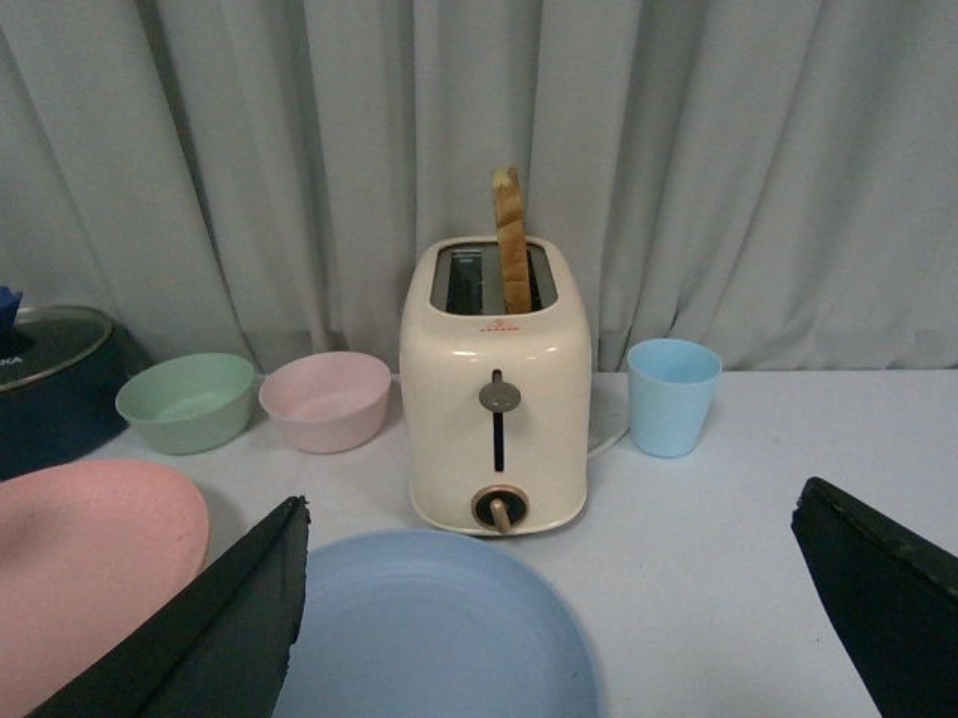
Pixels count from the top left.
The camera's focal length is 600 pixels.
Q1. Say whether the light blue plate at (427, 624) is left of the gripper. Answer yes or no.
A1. yes

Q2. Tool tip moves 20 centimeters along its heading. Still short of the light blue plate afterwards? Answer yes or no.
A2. no

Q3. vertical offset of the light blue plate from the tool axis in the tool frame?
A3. 25.8 centimeters down

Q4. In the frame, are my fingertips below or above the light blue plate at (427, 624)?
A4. above

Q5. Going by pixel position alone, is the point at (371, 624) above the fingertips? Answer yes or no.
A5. no

